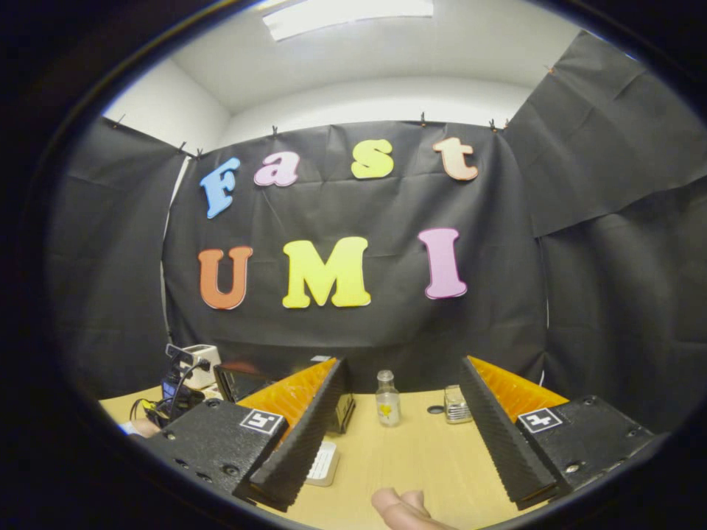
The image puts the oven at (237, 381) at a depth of five hundred seventy-one millimetres.
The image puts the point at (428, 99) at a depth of one thousand two hundred eighty-seven millimetres.
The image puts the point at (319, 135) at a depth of one thousand fifty-nine millimetres.
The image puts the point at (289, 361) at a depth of eight hundred sixty-three millimetres.
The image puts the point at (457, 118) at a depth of one thousand fifty-two millimetres.
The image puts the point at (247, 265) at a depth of nine hundred seventy millimetres.
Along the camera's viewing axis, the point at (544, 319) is seven hundred two millimetres out.
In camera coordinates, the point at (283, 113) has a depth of one thousand five hundred nineteen millimetres.
